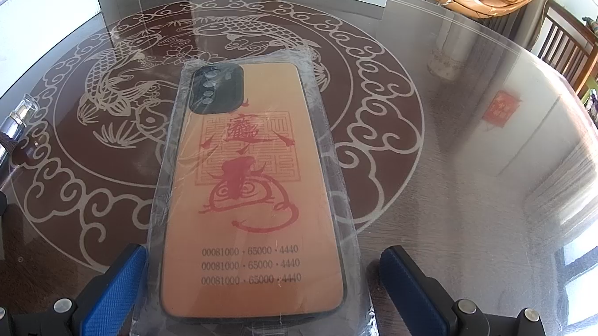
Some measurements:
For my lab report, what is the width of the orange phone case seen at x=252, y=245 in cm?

about 7.0 cm

